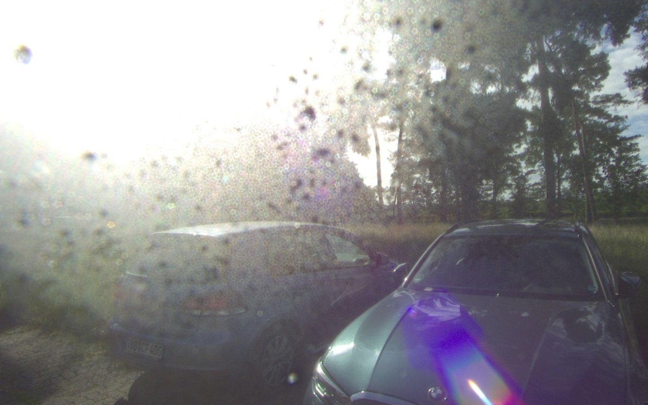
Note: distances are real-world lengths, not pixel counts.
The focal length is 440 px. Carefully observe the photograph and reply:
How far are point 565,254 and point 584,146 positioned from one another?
46.7 meters

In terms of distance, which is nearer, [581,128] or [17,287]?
[17,287]

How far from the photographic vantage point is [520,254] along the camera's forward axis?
11.0ft

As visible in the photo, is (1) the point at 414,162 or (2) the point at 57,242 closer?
(2) the point at 57,242

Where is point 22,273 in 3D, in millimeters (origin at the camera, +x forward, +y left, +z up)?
(7920, 5156, -1182)

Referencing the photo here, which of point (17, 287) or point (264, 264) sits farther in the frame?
point (17, 287)

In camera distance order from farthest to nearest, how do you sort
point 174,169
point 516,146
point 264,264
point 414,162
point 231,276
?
point 414,162, point 174,169, point 516,146, point 264,264, point 231,276

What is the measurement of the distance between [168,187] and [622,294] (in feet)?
102

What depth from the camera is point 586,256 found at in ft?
10.2

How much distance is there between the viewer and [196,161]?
3007cm

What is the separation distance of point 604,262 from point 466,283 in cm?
139

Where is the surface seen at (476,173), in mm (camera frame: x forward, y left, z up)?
(8291, -2973, 543)

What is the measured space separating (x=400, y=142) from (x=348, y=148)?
2965 cm

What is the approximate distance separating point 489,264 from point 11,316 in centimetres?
688

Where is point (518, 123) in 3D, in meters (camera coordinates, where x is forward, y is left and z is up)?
(8.20, -3.76, 1.47)

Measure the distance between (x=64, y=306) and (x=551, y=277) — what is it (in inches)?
248

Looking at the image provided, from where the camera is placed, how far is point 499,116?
8030mm

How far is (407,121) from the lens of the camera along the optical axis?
25.3 ft

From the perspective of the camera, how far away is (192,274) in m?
3.75

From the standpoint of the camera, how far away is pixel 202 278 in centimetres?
364

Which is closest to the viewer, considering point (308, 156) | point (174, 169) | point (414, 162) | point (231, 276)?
point (231, 276)

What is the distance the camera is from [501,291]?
3.97 meters

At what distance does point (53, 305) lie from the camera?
645cm
